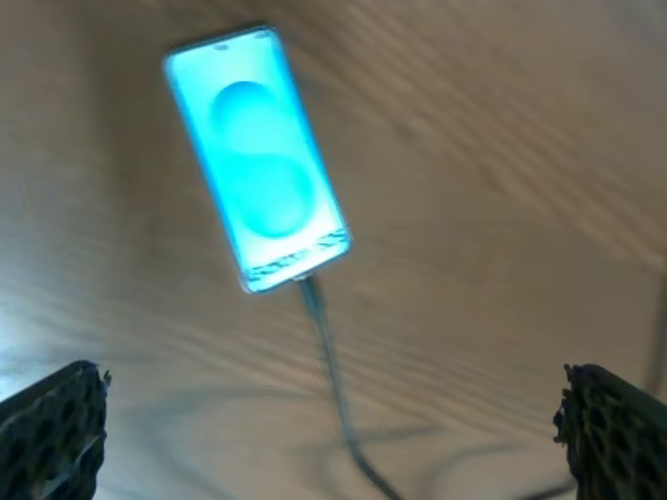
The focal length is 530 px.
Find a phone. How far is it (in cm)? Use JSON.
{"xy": [236, 93], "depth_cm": 30.0}
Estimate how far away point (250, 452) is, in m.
0.321
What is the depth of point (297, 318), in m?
0.332
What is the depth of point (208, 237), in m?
0.306
